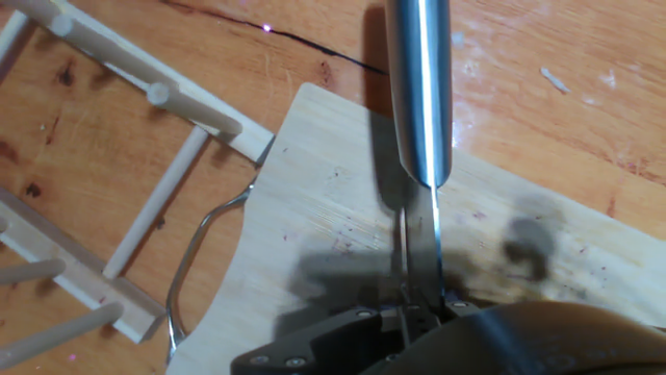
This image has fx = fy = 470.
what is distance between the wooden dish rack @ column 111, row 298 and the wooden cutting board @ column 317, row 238 0.122 meters
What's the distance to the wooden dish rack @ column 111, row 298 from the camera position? 0.268 meters
